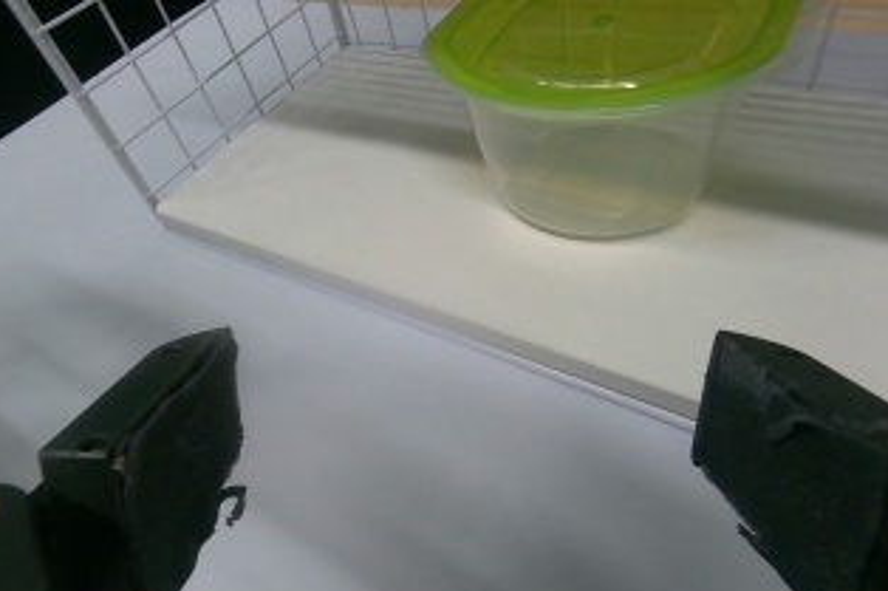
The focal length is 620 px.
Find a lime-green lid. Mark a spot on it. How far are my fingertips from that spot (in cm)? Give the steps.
Where the fingertips would meet: at (454, 386), depth ≈ 11.2 cm
Lime-green lid: at (572, 55), depth ≈ 18.3 cm
Forward = object depth − fingertip depth = 18.3 − 11.2 = 7.1 cm
Right of the fingertips ≈ 4.1 cm
Down from the fingertips ≈ -9.4 cm
Total distance = √(forward² + right² + down²) = √(7.1² + 4.1² + (-9.4)²) = 12.5 cm
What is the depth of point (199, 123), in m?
0.364
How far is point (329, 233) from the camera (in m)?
0.247
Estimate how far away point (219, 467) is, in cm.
8.4
